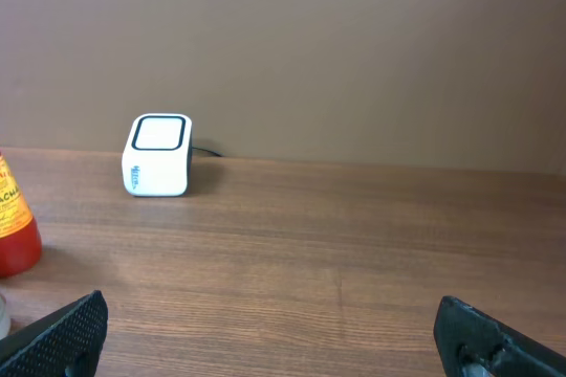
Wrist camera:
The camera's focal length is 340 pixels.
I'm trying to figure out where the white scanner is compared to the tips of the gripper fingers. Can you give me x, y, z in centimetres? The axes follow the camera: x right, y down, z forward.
(-16.2, -8.4, 38.5)
